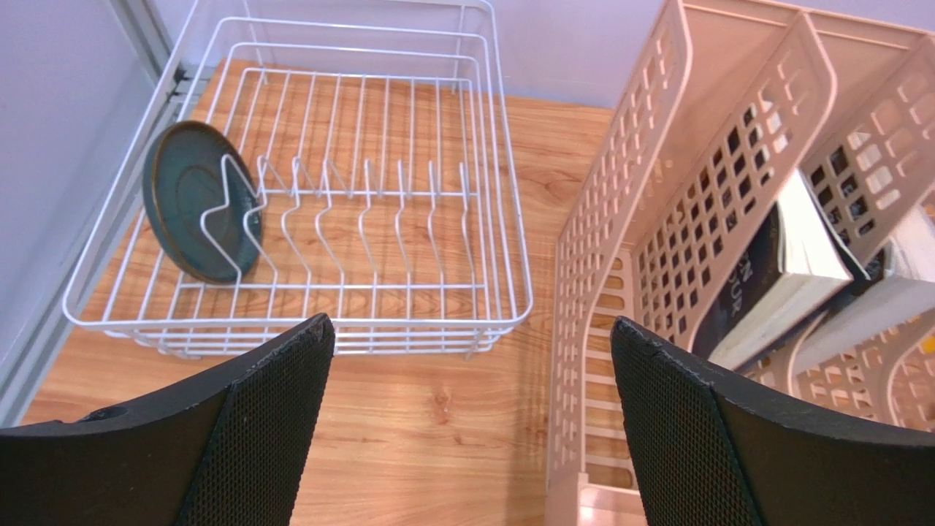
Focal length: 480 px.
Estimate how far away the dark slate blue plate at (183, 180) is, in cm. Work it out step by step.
True span ≈ 13.4 cm
Opposite edges: (178, 123), (223, 282)
Span in the image = √((223 − 178)² + (282 − 123)²) = 165 px
Depth = focal length × true span / span in the image = 480 × 13.4 / 165 = 39.0 cm
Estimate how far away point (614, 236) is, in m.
0.32
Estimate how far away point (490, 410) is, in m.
0.41
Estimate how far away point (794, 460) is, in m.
0.06
